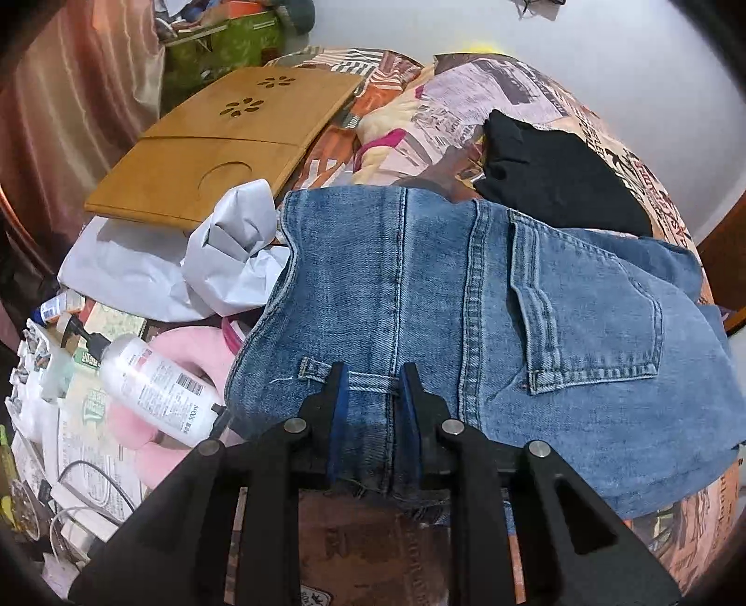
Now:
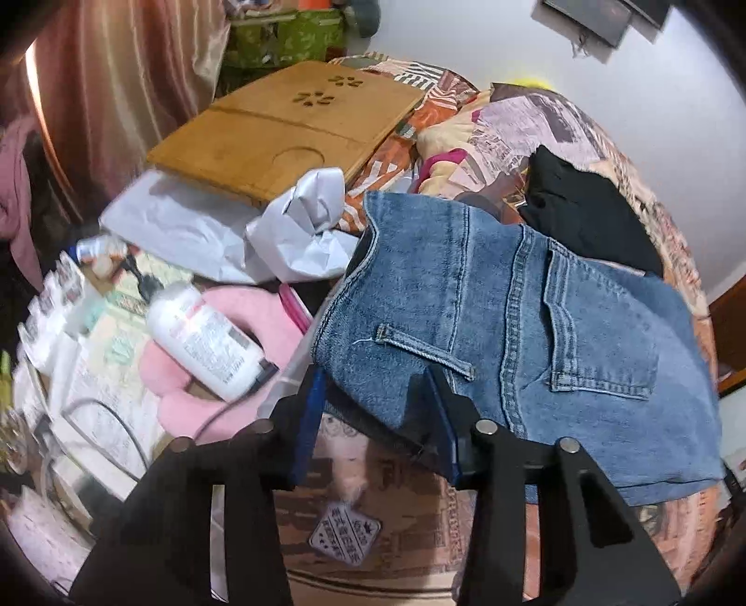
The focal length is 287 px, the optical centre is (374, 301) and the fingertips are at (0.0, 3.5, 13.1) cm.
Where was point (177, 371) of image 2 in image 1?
[143, 425]
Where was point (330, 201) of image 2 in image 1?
[258, 217]
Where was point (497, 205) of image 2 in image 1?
[445, 185]
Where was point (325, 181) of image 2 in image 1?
[248, 197]
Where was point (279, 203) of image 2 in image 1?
[199, 235]
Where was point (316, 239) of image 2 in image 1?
[250, 263]
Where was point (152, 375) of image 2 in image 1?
[122, 431]
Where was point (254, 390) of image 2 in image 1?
[216, 436]
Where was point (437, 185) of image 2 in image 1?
[366, 177]
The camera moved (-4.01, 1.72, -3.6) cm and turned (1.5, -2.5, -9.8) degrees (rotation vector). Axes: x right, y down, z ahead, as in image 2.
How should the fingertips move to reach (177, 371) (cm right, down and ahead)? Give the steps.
In image 1: (143, 425)
Lens distortion: too large to triangulate
Depth by eye ~ 24.9 cm
Right of the camera ~ -21.2 cm
Down from the camera ~ 7.6 cm
From the fingertips = (right, down, depth) - fingertips = (-21.2, 7.6, 24.9) - (0.0, 3.5, 13.1) = (-21.2, 4.1, 11.8) cm
If I closed now, would that point be between the fingertips? no
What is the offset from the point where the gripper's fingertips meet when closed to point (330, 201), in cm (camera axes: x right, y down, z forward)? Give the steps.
In image 1: (258, 217)
Lens distortion: too large to triangulate
Depth by eye ~ 30.8 cm
Right of the camera ~ -5.0 cm
Down from the camera ~ -11.3 cm
From the fingertips = (right, down, depth) - fingertips = (-5.0, -11.3, 30.8) - (0.0, 3.5, 13.1) = (-5.0, -14.8, 17.7) cm
If I closed now, would that point be between the fingertips? no
